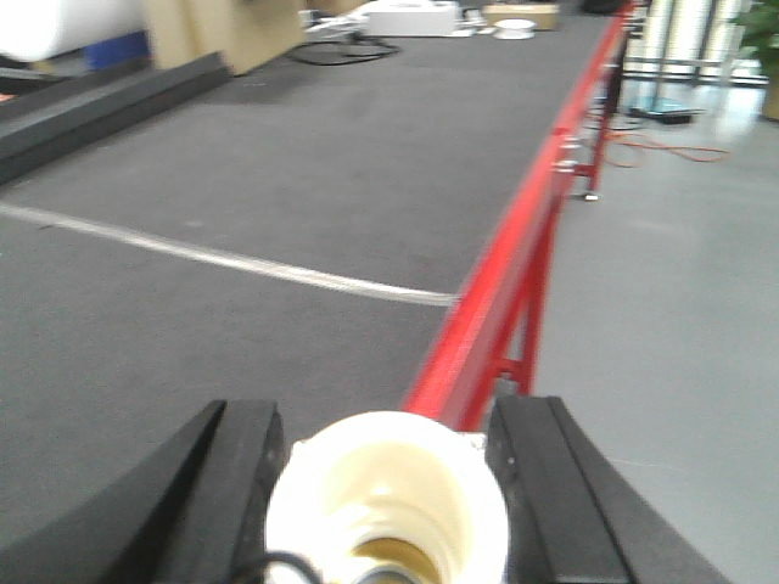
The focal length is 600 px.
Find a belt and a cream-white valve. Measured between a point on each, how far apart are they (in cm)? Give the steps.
Belt: at (245, 183), depth: about 106.3 cm
Cream-white valve: at (390, 488), depth: about 14.0 cm
Difference across the image: about 30.9 cm
Depth difference = 106.3 - 14.0 = 92.3 cm
Total distance = sqrt(difference across the image^2 + depth difference^2) = sqrt(30.9^2 + 92.3^2) = 97.3 cm
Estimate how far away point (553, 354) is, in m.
1.748
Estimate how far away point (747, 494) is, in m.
1.341
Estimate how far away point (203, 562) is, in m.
0.079
